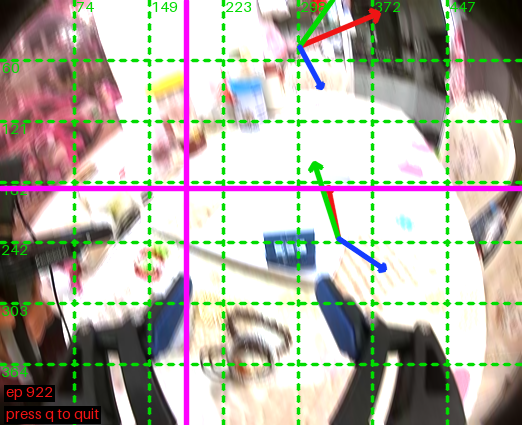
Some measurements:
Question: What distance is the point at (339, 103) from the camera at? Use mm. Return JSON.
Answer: {"estimate_mm": 678}

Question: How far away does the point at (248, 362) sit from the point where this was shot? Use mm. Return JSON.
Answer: {"estimate_mm": 181}

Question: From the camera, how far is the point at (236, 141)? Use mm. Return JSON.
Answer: {"estimate_mm": 558}

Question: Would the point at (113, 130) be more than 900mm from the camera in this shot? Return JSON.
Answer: {"estimate": false}

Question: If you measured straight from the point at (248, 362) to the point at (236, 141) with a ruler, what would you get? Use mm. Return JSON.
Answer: {"estimate_mm": 550}

